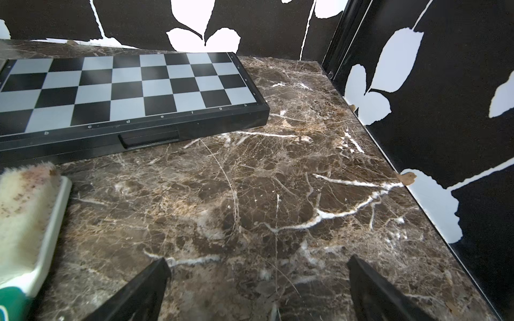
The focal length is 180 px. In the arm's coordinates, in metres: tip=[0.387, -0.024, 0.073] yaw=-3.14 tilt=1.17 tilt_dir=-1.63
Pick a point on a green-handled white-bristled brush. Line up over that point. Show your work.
Green-handled white-bristled brush: at (43, 198)
Where the gripper would land: (244, 287)
Gap right in the image ≈ -0.158 m
Gap up in the image ≈ 0.046 m
Image right, in the arm's axes = (cos(yaw), sin(yaw)) = (cos(-3.14), sin(-3.14)) = (-1.000, -0.002)
Image up, in the arm's axes = (-sin(yaw), cos(yaw)) = (0.002, -1.000)
Move = gap right × image right + gap up × image up = -0.158 × (-1.000, -0.002) + 0.046 × (0.002, -1.000) = (0.158, -0.046) m
Goal = tip + move = (0.387, -0.024) + (0.158, -0.046) = (0.545, -0.070) m
Length of the move = √(0.158² + (-0.046)²) = 0.165 m
Lined up before the move (within 0.02 m)? 0.165 ≥ 0.02, so no
